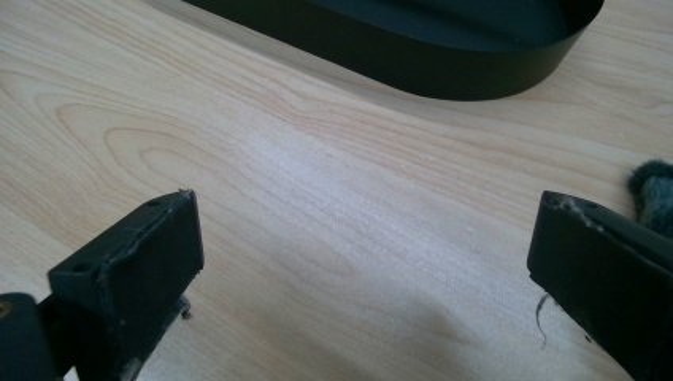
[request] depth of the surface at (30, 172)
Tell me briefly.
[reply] Roughly 0.142 metres.
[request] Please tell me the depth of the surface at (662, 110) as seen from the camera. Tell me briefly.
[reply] I'd say 0.174 metres.
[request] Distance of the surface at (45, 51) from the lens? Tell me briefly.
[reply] It's 0.179 metres away.
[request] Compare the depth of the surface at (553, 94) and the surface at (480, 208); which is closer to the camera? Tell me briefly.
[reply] The surface at (480, 208) is nearer the lens.
